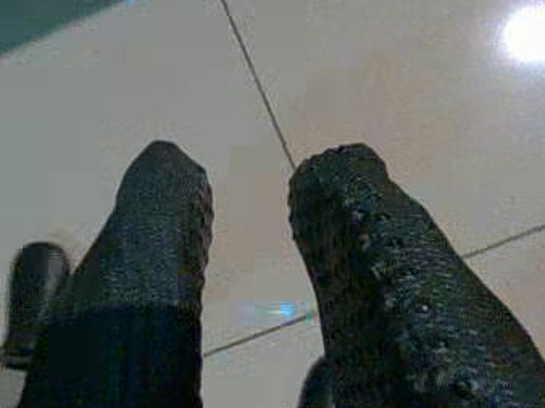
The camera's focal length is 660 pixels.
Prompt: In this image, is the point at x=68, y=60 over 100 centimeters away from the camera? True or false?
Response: false

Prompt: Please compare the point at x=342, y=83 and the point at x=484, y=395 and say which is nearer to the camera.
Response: the point at x=484, y=395

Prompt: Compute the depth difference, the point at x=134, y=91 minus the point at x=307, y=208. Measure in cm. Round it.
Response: 58 centimeters

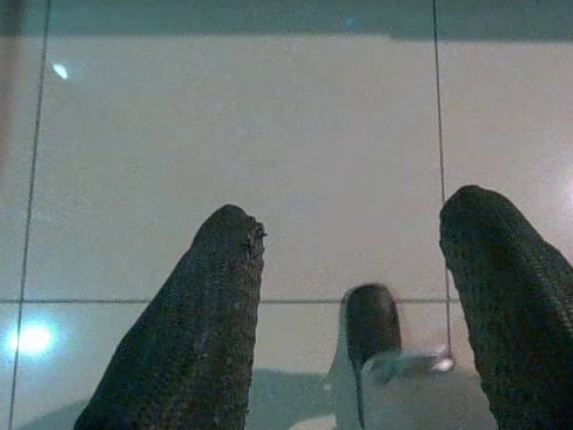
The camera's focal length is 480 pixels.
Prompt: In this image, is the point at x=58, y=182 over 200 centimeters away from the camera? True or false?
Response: false

